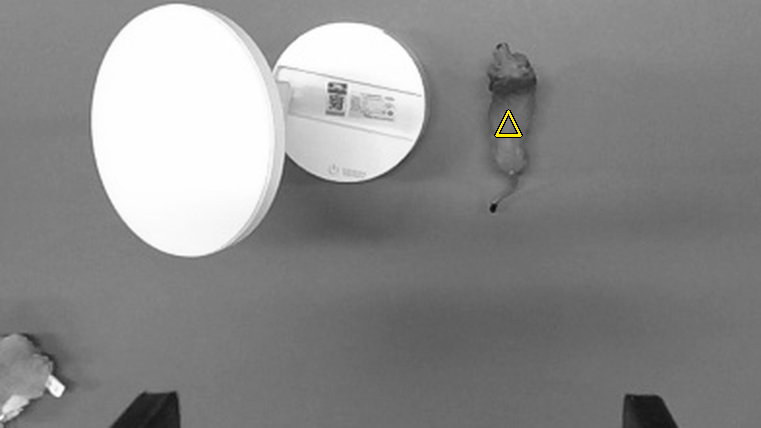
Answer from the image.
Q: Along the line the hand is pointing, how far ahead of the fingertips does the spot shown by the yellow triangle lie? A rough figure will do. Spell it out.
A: three hundred fifty-eight millimetres
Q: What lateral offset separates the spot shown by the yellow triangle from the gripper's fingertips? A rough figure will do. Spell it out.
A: forty-nine millimetres right
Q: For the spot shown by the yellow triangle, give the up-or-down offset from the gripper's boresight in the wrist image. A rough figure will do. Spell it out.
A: thirty-five millimetres up
